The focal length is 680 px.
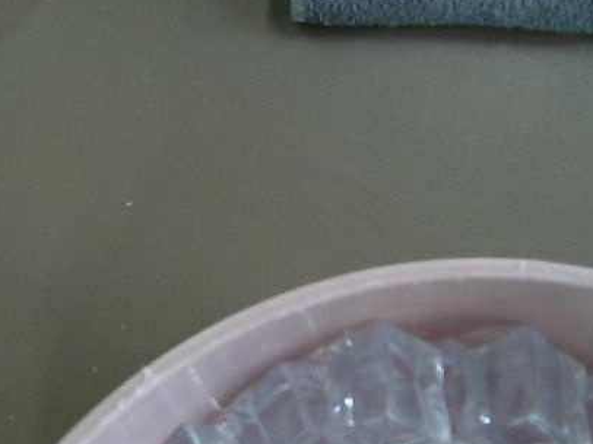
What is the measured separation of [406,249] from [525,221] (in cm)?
4.0

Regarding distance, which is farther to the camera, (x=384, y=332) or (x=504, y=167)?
(x=504, y=167)

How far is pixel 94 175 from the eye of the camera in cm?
22.3

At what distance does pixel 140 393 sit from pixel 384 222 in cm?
12.6

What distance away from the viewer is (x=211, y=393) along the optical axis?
0.485 ft

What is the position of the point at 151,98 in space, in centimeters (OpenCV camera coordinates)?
(-4.9, -4.1, 22.8)

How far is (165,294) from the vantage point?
0.709ft

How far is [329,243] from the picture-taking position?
8.68 inches

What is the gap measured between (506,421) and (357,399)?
33mm

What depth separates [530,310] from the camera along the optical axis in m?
0.138

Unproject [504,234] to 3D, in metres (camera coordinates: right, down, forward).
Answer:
(0.068, 0.004, 0.223)

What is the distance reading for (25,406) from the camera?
0.208m

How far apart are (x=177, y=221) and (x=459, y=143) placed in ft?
0.316

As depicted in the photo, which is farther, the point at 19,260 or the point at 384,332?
the point at 19,260

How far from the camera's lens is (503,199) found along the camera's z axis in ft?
0.737

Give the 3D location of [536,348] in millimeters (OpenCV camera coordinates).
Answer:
(53, 28, 148)

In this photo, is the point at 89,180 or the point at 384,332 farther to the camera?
the point at 89,180

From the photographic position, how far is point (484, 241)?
0.222m

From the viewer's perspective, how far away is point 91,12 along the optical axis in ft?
0.764

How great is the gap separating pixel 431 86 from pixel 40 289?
145 mm

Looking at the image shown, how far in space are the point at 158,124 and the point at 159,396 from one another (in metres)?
0.125
